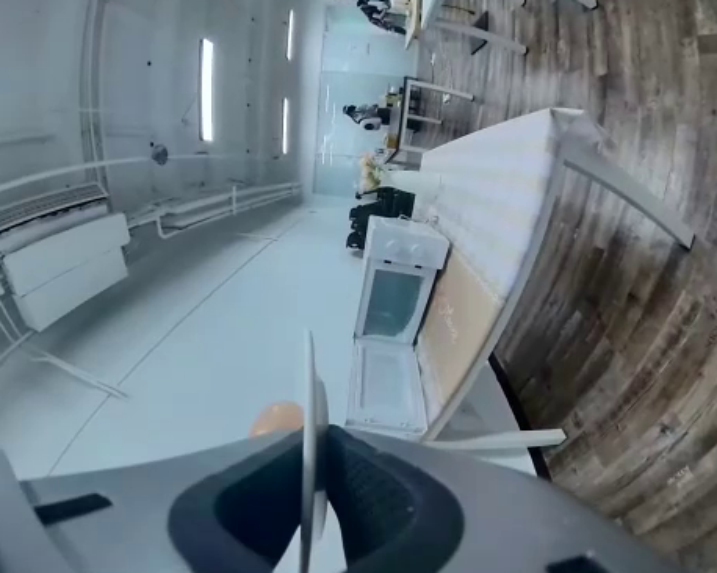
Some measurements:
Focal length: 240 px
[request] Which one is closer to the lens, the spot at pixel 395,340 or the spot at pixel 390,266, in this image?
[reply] The spot at pixel 390,266
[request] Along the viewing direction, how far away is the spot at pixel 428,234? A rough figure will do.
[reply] 0.75 m
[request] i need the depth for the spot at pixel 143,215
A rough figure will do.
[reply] 1.49 m
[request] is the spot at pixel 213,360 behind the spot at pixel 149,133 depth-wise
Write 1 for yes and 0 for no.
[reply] 0
